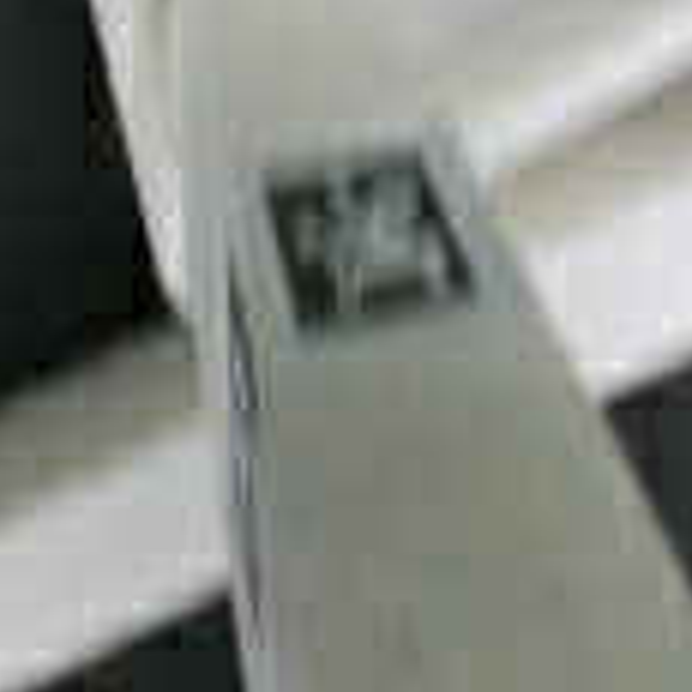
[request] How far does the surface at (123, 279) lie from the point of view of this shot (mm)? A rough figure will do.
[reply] Approximately 207 millimeters.
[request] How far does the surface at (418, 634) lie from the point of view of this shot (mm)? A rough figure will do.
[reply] Approximately 85 millimeters.
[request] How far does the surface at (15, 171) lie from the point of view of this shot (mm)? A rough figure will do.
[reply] Approximately 199 millimeters.
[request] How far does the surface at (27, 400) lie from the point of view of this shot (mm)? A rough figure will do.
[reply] Approximately 211 millimeters.
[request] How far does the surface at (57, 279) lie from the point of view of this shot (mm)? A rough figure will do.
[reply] Approximately 206 millimeters.
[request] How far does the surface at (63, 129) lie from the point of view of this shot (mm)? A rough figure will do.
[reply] Approximately 198 millimeters.
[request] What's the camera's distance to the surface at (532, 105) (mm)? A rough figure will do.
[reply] Approximately 173 millimeters.
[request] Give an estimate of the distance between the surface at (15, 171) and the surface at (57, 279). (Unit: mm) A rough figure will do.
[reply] Approximately 16 millimeters.
